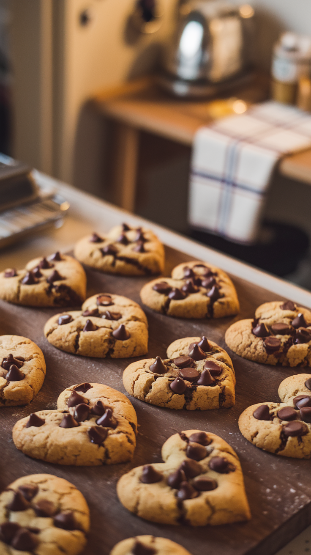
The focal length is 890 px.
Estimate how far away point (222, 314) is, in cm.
67.2
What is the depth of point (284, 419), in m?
0.575
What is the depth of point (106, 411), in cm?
56.6
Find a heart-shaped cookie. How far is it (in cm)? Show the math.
Location: (188, 483)
Edge pixels: (117, 490), (242, 477)
Span in pixels = sqrt((242 - 117)^2 + (490 - 477)^2) = 126 px
Actual span ≈ 7.5 cm
Depth = focal length * actual span / span in pixels = 890 * 7.5 / 126 = 53.0 cm
